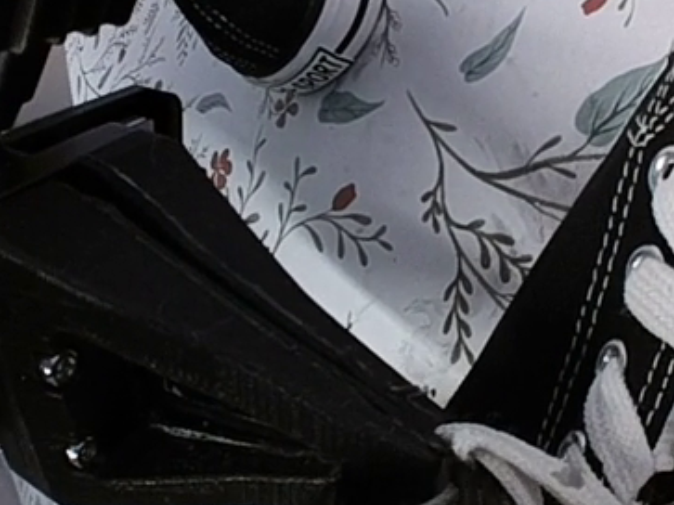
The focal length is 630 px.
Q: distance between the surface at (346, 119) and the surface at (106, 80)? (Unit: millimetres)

Close to 260 mm.

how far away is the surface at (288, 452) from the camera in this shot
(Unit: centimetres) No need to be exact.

The surface at (288, 452) sits about 11 cm away.

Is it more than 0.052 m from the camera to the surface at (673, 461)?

Yes.

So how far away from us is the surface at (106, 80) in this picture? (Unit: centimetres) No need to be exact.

It's about 40 cm away.

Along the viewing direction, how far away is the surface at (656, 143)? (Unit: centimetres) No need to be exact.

Approximately 10 cm.

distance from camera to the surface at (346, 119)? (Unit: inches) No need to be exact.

8 in.

